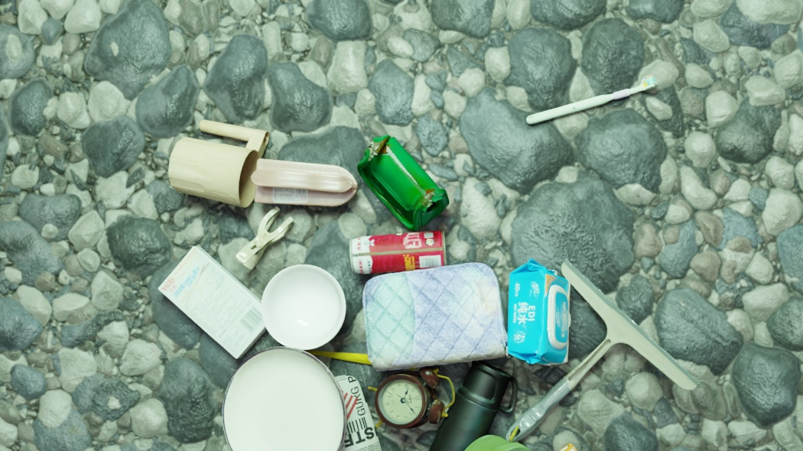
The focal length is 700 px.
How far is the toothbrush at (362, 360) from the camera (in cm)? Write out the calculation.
Opposite edges: (310, 352), (416, 366)
Physical span across the line of sight ≈ 15.5 cm
Span in the image = √((416 − 310)² + (366 − 352)²) = 107 px
Depth = focal length × physical span ÷ span in the image = 700 × 15.5 ÷ 107 = 101.4 cm
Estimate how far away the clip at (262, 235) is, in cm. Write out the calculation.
Opposite edges: (279, 209), (240, 263)
Physical span across the line of sight ≈ 9.6 cm
Span in the image = √((279 − 240)² + (263 − 209)²) = 67 px
Depth = focal length × physical span ÷ span in the image = 700 × 9.6 ÷ 67 = 100.3 cm
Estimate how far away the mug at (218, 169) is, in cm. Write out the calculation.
Opposite edges: (168, 164), (255, 186)
Physical span across the line of sight ≈ 12.9 cm
Span in the image = √((255 − 168)² + (186 − 164)²) = 90 px
Depth = focal length × physical span ÷ span in the image = 700 × 12.9 ÷ 90 = 100.3 cm
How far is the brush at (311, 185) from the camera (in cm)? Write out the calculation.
Opposite edges: (251, 179), (357, 187)
Physical span across the line of sight ≈ 15.1 cm
Span in the image = √((357 − 251)² + (187 − 179)²) = 106 px
Depth = focal length × physical span ÷ span in the image = 700 × 15.1 ÷ 106 = 99.7 cm
